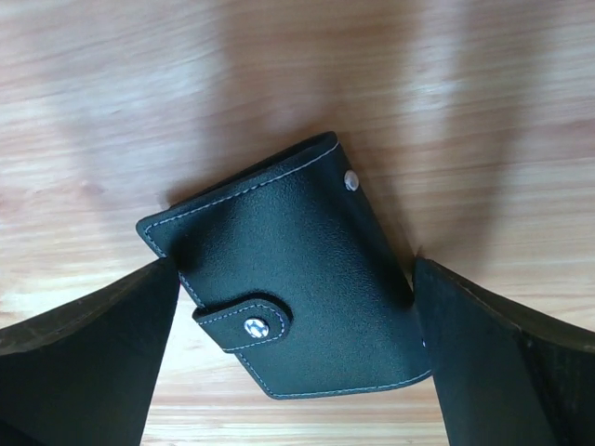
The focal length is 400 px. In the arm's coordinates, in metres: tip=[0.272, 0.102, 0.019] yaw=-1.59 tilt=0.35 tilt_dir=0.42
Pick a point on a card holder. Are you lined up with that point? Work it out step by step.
Card holder: pixel (291, 269)
Where the gripper would land: (280, 269)
Gap right in the picture ≈ 0.006 m
Gap up in the picture ≈ 0.009 m
Picture right, in the arm's axes = (cos(yaw), sin(yaw)) = (cos(-1.59), sin(-1.59)) = (-0.019, -1.000)
Picture up, in the arm's axes = (-sin(yaw), cos(yaw)) = (1.000, -0.019)
Move = gap right · picture right + gap up · picture up = 0.006 · (-0.019, -1.000) + 0.009 · (1.000, -0.019) = (0.009, -0.006) m
New position = tip + move = (0.272, 0.102) + (0.009, -0.006) = (0.281, 0.096) m
Length of the move = √(0.009² + (-0.006)²) = 0.011 m
Lined up (within 0.02 m)? 0.011 < 0.02, so yes
